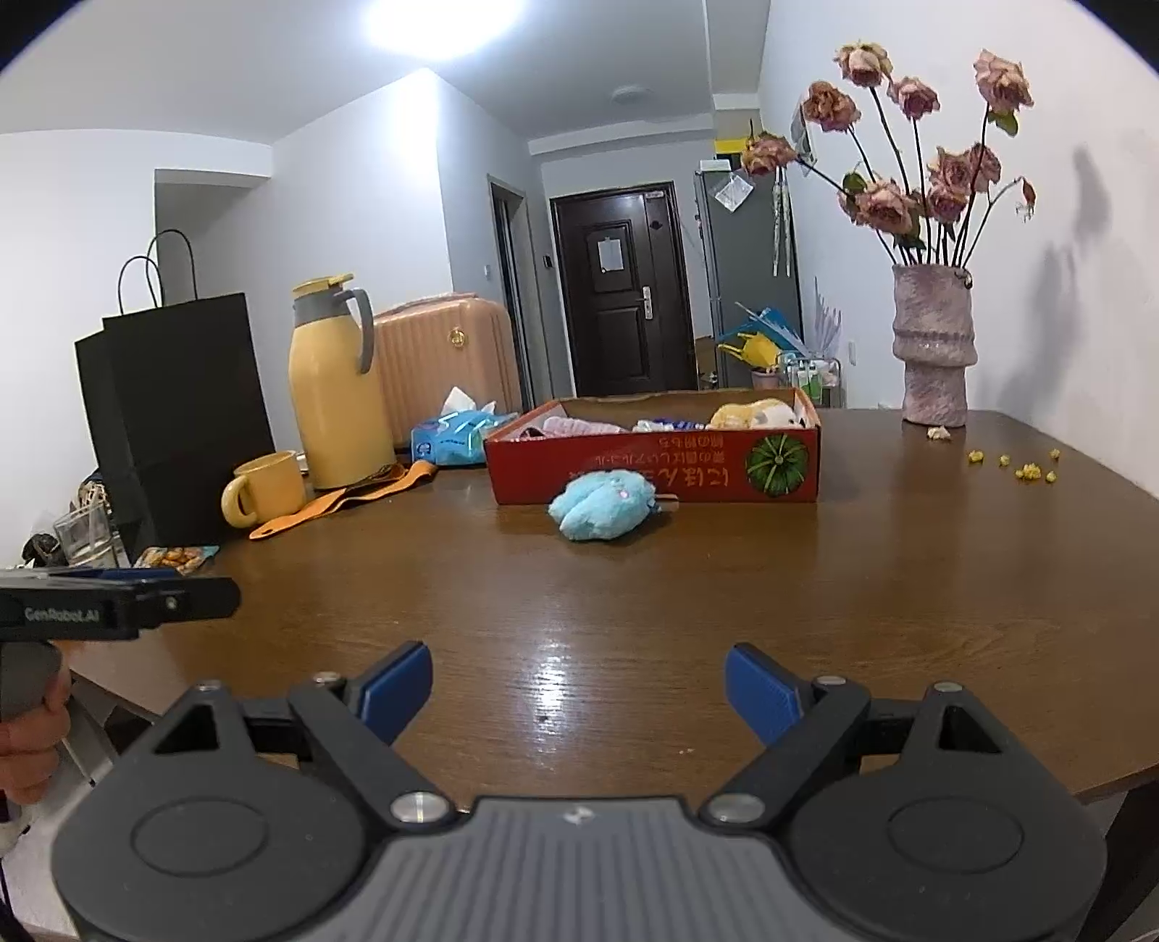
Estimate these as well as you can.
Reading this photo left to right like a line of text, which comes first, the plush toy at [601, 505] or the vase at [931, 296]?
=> The plush toy.
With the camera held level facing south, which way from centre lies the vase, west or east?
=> West.
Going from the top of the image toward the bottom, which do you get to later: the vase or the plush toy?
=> The plush toy.
